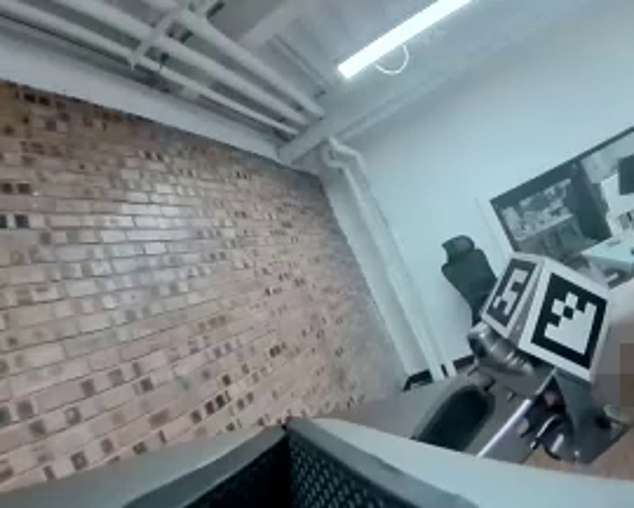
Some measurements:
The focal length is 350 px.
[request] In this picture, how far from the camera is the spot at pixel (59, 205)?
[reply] 101.0 centimeters
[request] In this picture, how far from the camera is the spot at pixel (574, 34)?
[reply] 260.6 centimeters
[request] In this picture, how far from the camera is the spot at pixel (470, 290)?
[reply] 285.5 centimeters
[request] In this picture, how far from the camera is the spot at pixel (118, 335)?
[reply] 103.8 centimeters
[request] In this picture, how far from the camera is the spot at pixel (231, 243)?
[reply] 180.7 centimeters
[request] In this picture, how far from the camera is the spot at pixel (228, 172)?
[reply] 208.5 centimeters
